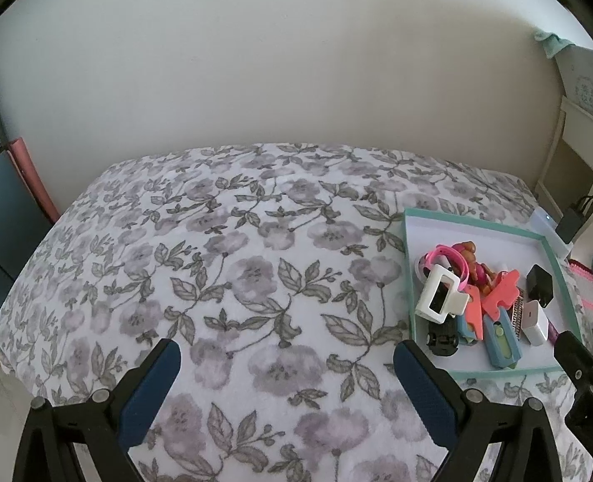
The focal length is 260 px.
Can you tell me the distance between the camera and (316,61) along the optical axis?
1.535 feet

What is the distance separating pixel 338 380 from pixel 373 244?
191 mm

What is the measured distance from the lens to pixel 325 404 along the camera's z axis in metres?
0.207

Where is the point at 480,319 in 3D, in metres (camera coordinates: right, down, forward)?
(0.209, 0.081, 0.225)

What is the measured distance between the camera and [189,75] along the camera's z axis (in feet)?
1.720

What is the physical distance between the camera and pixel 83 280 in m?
0.345

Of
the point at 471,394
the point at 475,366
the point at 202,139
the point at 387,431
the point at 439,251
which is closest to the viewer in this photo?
the point at 471,394

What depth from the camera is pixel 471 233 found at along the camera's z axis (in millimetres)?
338

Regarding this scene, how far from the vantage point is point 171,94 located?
0.563 m

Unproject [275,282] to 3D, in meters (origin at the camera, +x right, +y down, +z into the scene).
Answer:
(-0.026, 0.051, 0.314)

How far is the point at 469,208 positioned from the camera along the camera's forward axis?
0.377m

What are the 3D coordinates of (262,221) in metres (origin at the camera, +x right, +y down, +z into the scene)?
(-0.053, -0.030, 0.396)

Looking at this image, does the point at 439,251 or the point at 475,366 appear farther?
the point at 439,251

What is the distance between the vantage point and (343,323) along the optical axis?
0.880 ft

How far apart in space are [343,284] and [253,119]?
48.7 centimetres

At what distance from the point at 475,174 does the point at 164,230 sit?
2.144 feet

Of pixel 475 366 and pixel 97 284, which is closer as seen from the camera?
pixel 475 366

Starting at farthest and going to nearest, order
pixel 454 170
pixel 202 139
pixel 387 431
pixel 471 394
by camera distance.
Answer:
pixel 202 139 > pixel 454 170 > pixel 387 431 > pixel 471 394

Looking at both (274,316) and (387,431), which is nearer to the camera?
(387,431)

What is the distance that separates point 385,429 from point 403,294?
157mm

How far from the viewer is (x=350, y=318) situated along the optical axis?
27.1cm

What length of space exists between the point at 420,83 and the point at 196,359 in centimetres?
65.2

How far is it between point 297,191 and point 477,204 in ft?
1.124
